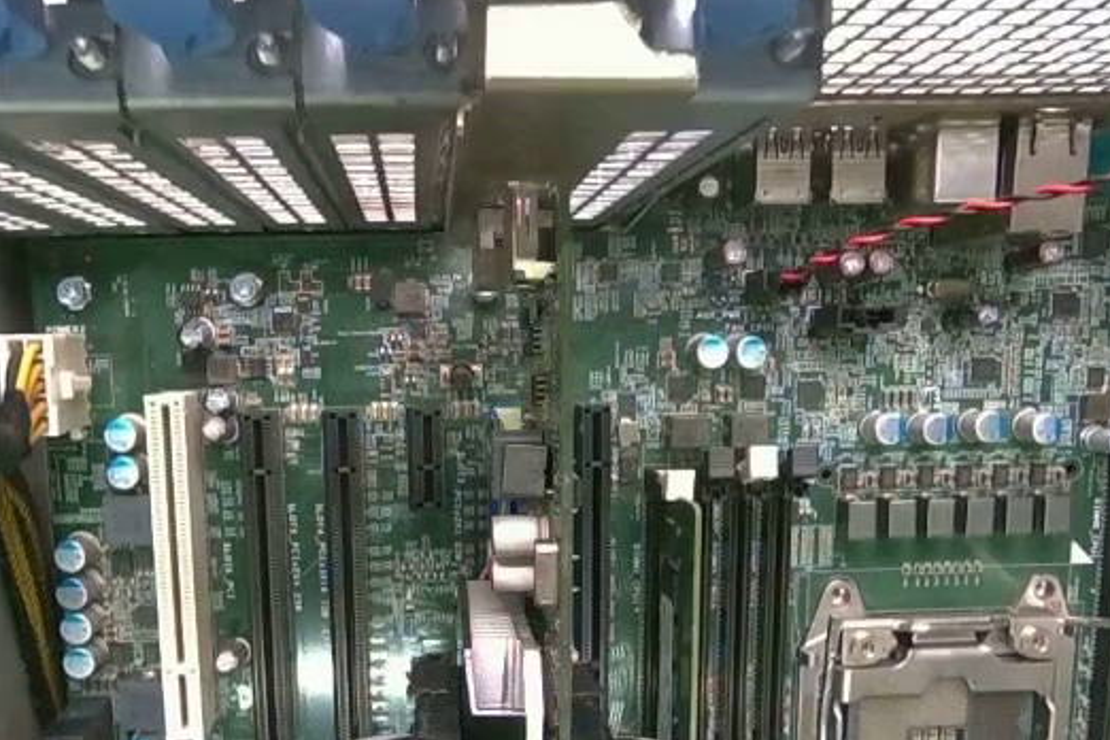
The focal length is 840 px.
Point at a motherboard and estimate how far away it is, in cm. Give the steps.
Pixel: (828, 468)
Edges: (51, 486), (1105, 526)
Size in the image = sqrt((1105 - 51)**2 + (526 - 486)**2) = 1055 px
Physical size ~ 27.3 cm
Distance = focal length * physical size / size in the image = 840 * 27.3 / 1055 = 21.7 cm
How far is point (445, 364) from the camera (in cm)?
20.8
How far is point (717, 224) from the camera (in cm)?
20.6
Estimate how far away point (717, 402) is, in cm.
21.2
